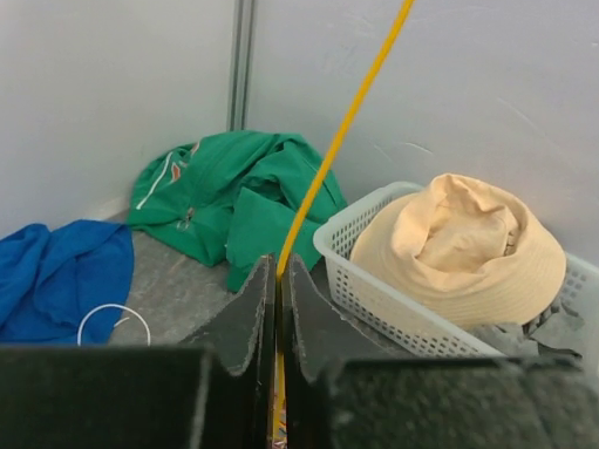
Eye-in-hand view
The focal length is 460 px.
1. Is the point at column 556, row 217 nearer than 160 cm to the camera or not?
[a] No
[b] Yes
b
2. What is the Euclidean distance between the point at column 230, row 149 and the point at column 89, row 230?
[a] 40.2 cm
[b] 8.6 cm
[c] 14.4 cm
[d] 24.1 cm
d
3. From this vantage point, how far off is the point at column 89, row 230?
[a] 67.0 cm
[b] 97.8 cm
[c] 142.7 cm
a
4. is the camera less than 50 cm away from the point at column 230, row 149
[a] No
[b] Yes
a
5. What's the z-distance of the point at column 196, row 46 from the camera?
[a] 75.2 cm
[b] 147.1 cm
a
6. How long would a straight line from the point at column 196, row 46 to the point at column 422, row 90 be?
[a] 12.0 cm
[b] 17.5 cm
[c] 37.6 cm
[d] 25.7 cm
c
